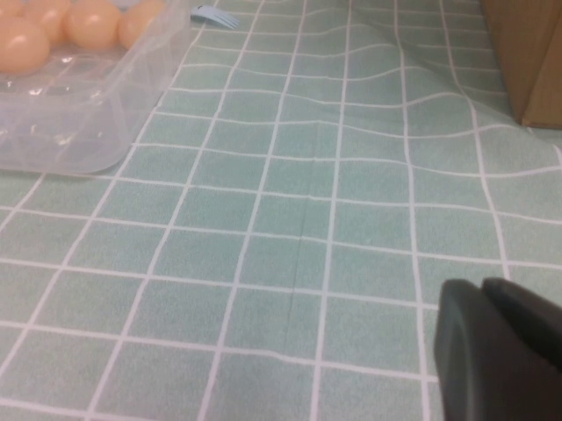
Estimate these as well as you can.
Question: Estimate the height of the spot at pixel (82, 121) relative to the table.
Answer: 5 centimetres

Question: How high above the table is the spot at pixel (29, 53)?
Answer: 3 centimetres

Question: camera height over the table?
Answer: 22 centimetres

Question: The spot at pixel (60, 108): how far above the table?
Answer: 6 centimetres

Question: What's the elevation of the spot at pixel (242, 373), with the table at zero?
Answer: 0 centimetres

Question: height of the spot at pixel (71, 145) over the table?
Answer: 3 centimetres

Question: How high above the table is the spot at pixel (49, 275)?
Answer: 0 centimetres

